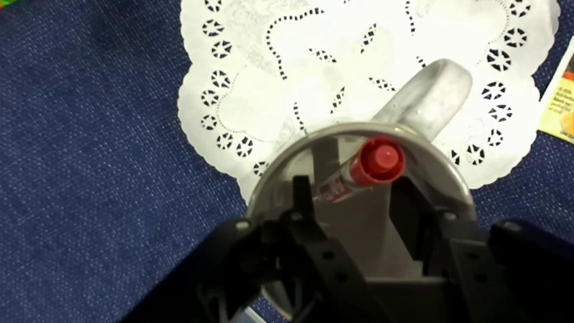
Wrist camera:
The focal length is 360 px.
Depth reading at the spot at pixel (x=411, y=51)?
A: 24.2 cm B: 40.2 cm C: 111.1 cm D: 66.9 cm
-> A
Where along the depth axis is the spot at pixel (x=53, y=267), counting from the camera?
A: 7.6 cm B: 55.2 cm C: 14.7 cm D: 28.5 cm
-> D
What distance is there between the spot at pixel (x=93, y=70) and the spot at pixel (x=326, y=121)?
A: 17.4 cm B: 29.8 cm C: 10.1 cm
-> A
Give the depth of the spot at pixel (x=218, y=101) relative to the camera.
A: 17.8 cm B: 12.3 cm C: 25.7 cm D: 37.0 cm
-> C
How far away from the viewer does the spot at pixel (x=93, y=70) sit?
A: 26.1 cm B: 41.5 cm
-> A
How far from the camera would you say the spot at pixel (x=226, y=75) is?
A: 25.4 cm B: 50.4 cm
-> A
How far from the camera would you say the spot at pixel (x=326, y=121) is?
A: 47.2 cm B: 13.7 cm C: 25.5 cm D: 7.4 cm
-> C
